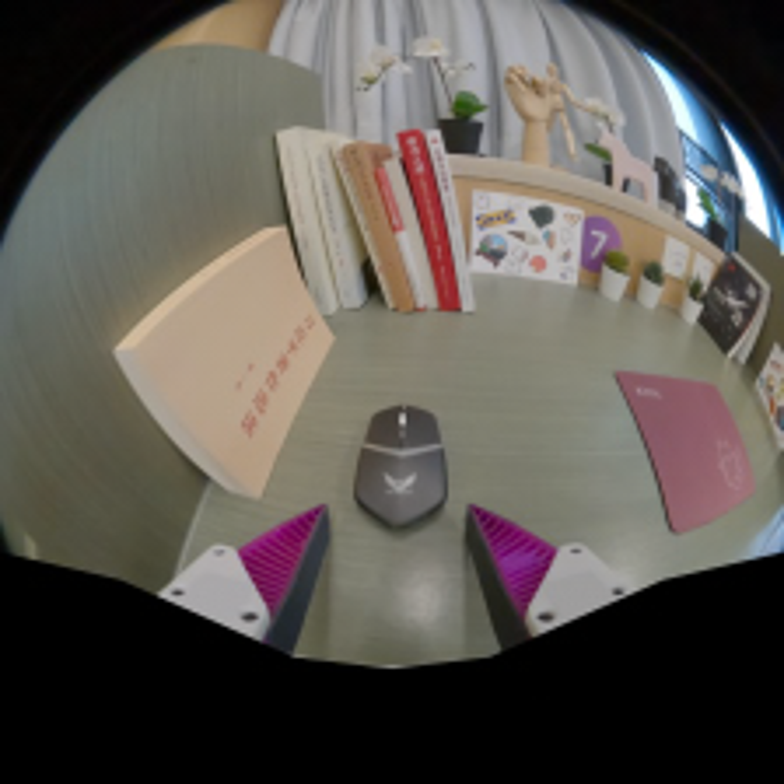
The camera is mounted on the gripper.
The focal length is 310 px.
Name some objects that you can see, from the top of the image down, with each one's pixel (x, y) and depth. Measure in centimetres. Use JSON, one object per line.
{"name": "red book", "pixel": [411, 141], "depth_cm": 25.3}
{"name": "white book", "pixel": [435, 145], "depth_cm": 25.3}
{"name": "white book", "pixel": [292, 145], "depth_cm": 24.9}
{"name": "brown book", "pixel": [362, 159], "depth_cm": 26.8}
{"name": "white book", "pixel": [397, 176], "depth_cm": 28.8}
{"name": "sticker sheet", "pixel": [512, 236], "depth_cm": 45.5}
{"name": "white book", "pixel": [344, 243], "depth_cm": 35.2}
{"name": "small potted plant", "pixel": [614, 278], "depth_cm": 41.5}
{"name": "beige book", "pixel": [225, 365], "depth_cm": 20.2}
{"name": "black computer mouse", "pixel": [400, 477], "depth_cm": 19.8}

